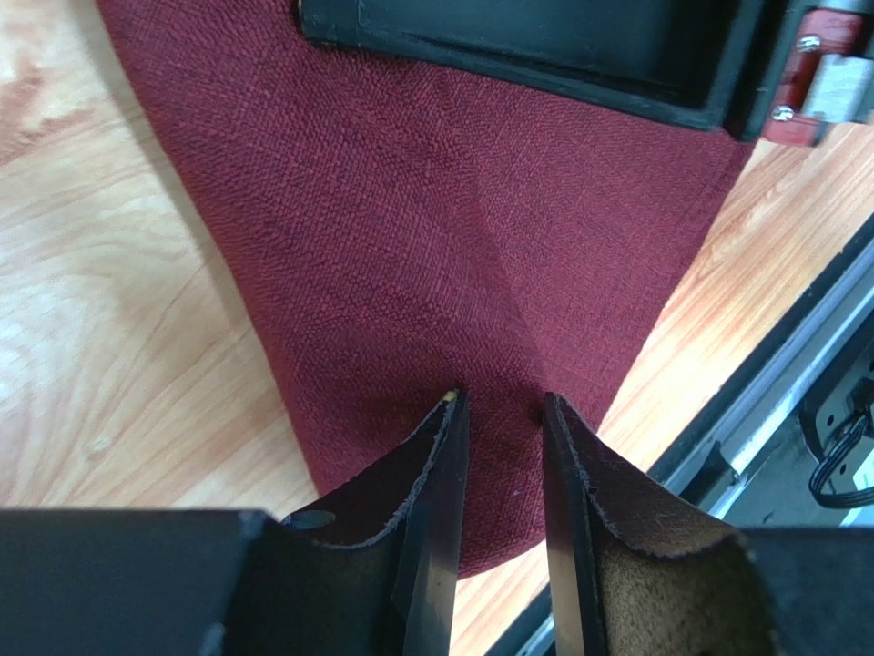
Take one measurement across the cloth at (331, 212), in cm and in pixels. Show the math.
Real span ≈ 15.4 cm
Opposite edges: (147, 114), (626, 371)
Apparent span = sqrt((626 - 147)^2 + (371 - 114)^2) = 544 px
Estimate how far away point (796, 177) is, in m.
0.246
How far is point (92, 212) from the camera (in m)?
0.118
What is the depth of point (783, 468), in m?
0.290
